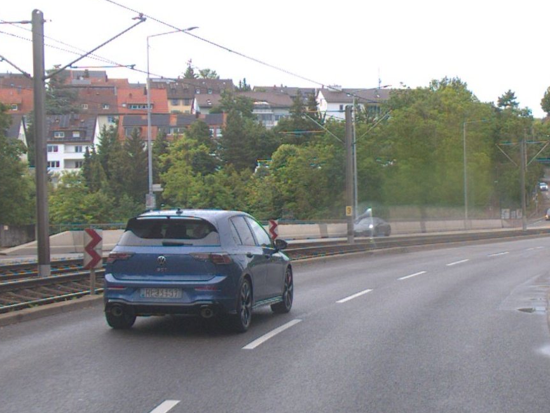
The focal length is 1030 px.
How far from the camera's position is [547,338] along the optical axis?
11.8m

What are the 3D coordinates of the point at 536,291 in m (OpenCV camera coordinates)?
(4.75, 1.48, 18.37)

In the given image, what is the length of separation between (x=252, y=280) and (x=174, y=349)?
6.05 ft

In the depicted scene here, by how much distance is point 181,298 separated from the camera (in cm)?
1151

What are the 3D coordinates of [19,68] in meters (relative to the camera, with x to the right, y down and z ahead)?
(-5.70, -2.94, 23.42)

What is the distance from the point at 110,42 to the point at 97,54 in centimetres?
215

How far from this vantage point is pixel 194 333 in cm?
1236

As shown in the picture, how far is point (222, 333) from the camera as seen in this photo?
40.0 feet

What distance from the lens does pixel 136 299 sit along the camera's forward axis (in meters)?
11.6

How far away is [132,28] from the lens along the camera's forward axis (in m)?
22.8

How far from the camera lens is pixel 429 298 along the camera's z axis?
57.4 ft

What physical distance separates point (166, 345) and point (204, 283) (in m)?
0.76

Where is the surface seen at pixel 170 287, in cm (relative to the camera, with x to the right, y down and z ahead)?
(-116, 86, 1155)

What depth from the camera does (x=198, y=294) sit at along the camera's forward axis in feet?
37.8

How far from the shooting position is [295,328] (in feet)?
41.9
